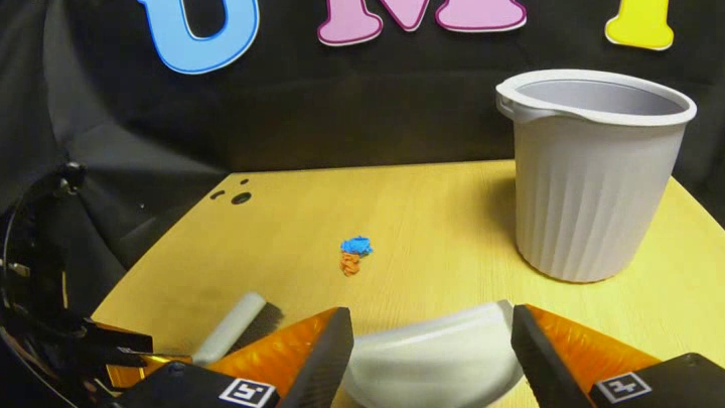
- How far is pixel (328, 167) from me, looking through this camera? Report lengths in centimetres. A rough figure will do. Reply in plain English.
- The estimated depth of pixel (328, 167) from the camera is 69 centimetres.
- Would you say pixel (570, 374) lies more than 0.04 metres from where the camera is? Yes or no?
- yes
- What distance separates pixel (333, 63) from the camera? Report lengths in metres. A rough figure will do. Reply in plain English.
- The camera is separated from pixel (333, 63) by 0.51 metres.
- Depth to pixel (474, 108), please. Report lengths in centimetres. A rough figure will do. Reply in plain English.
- Along the camera's viewing axis, pixel (474, 108) is 51 centimetres out.
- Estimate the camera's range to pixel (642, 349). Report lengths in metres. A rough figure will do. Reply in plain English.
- Relative to the camera, pixel (642, 349) sits at a depth of 0.21 metres.
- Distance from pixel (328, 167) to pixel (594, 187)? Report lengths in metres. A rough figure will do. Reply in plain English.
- From pixel (594, 187) to pixel (328, 167) it is 0.54 metres.
